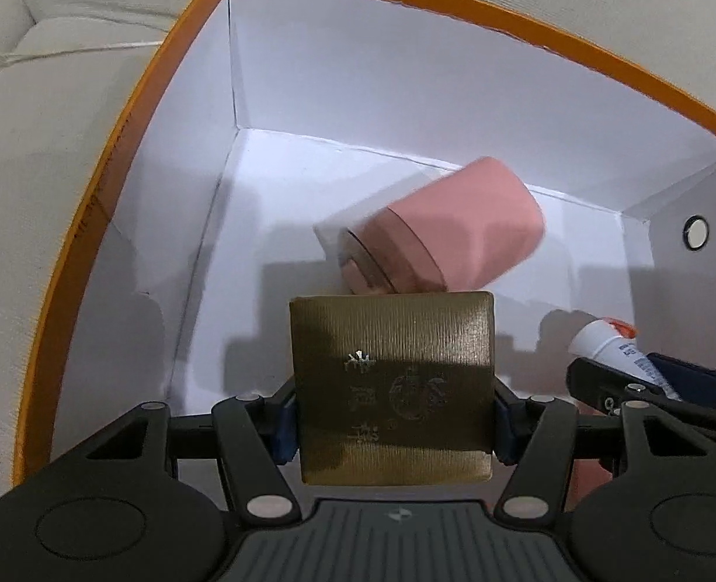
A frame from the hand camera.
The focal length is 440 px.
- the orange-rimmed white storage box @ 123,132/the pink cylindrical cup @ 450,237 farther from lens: The pink cylindrical cup
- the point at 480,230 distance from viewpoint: 208 mm
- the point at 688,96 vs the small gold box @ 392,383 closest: The small gold box @ 392,383
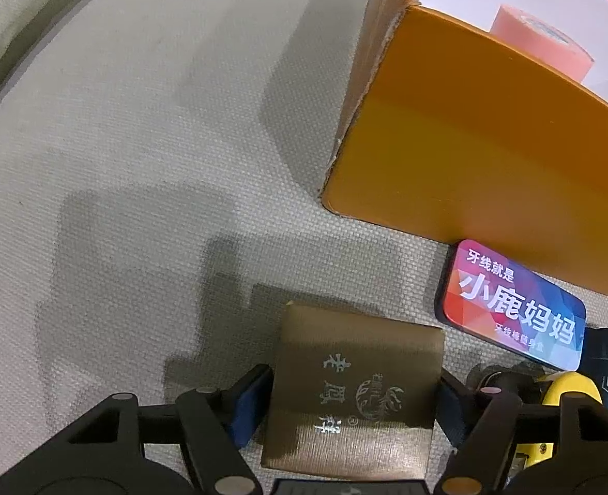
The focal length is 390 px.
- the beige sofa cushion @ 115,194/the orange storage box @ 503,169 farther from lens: The beige sofa cushion
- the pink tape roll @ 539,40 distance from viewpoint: 148 mm
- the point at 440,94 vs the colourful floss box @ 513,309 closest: The point at 440,94
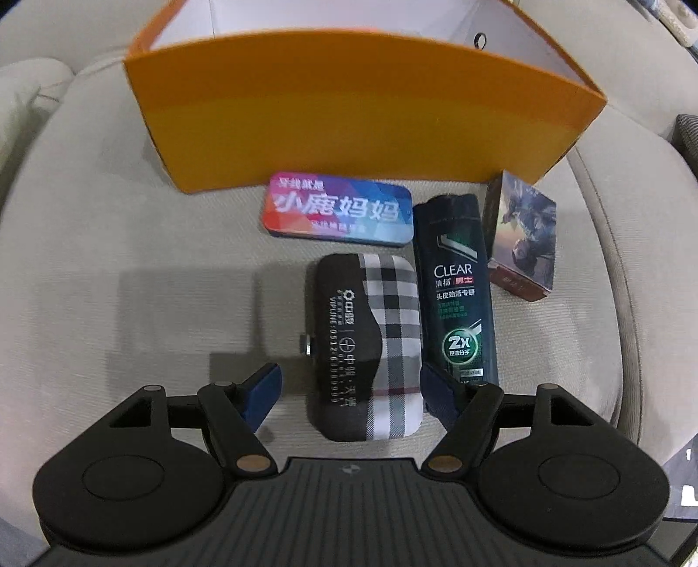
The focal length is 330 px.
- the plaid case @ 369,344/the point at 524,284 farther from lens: The point at 524,284
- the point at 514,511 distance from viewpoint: 42 mm
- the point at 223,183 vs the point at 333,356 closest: The point at 333,356
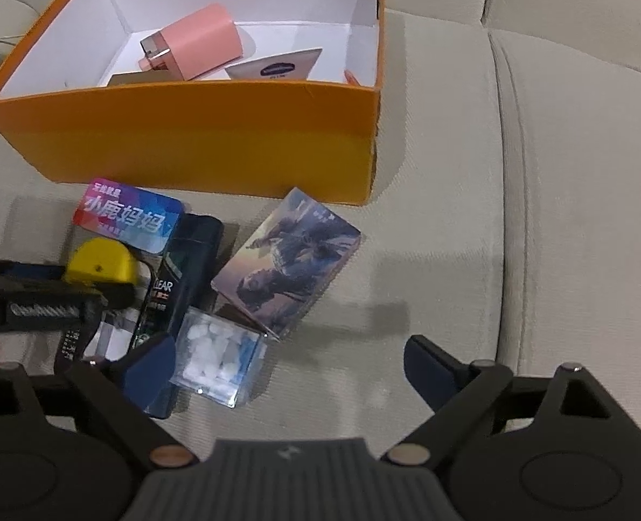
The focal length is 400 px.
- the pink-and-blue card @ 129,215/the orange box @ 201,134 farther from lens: The pink-and-blue card
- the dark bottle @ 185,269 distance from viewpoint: 256 mm
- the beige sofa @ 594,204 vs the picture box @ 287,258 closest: The picture box
